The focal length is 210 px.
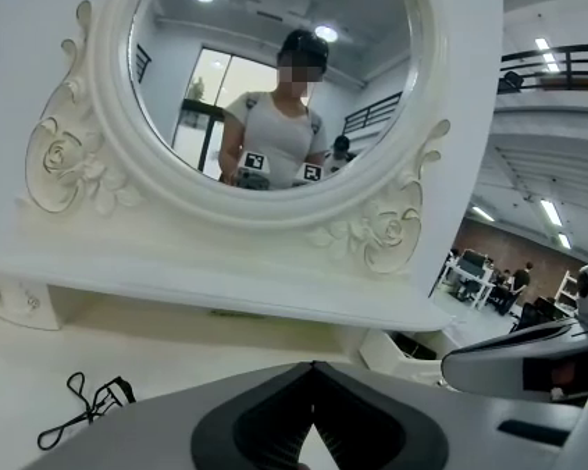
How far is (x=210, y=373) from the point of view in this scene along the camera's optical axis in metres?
0.20

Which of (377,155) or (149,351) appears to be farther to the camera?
(377,155)

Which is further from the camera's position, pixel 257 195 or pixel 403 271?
pixel 403 271

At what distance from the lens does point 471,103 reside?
343mm

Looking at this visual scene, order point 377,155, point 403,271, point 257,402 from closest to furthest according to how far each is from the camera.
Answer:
point 257,402 → point 377,155 → point 403,271

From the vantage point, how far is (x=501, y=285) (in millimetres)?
2821

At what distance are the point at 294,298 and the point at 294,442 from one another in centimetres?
16.5

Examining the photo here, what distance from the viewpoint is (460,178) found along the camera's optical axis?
1.300ft

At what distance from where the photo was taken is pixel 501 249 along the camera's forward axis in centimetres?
289.5

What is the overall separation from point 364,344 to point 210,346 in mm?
210

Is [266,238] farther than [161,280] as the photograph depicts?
Yes

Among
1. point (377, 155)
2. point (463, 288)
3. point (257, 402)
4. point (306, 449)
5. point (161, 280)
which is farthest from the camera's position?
point (463, 288)

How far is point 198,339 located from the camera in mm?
239

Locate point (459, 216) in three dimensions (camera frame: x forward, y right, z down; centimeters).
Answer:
(43.1, 40.3, -5.5)

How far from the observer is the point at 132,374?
0.16 meters

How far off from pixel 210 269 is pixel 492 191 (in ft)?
15.21

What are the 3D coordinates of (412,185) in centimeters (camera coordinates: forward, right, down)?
(32.3, 19.8, -8.7)

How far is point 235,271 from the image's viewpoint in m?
0.26

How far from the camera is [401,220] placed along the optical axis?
34.4 centimetres

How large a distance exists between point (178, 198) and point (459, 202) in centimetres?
56.0

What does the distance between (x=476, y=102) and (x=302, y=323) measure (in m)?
0.61

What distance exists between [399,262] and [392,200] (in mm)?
118

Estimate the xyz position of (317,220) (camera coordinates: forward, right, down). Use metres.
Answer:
(0.300, 0.034, -0.021)
